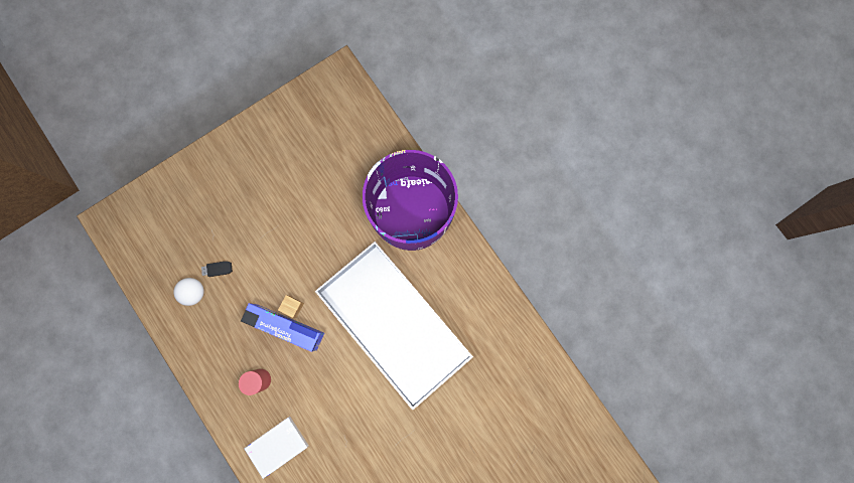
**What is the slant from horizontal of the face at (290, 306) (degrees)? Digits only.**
1

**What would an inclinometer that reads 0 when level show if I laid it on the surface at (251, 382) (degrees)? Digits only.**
0

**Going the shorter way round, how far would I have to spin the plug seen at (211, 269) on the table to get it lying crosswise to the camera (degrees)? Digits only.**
9

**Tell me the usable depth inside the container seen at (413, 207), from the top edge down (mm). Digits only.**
112

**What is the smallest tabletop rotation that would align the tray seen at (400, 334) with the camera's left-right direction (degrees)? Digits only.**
50

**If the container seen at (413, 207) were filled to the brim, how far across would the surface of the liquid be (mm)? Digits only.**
126

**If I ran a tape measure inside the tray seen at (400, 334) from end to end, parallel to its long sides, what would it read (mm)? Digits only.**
224

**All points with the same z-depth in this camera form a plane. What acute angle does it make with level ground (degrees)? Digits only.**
9

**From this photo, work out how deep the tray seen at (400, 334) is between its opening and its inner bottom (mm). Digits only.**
33

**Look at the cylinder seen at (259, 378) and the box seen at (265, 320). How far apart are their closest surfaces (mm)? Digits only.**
57

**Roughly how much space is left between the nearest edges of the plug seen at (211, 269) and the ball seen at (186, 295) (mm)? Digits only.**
11

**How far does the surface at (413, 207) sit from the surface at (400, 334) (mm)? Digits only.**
201

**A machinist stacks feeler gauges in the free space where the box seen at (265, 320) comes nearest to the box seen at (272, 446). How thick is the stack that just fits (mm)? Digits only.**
106

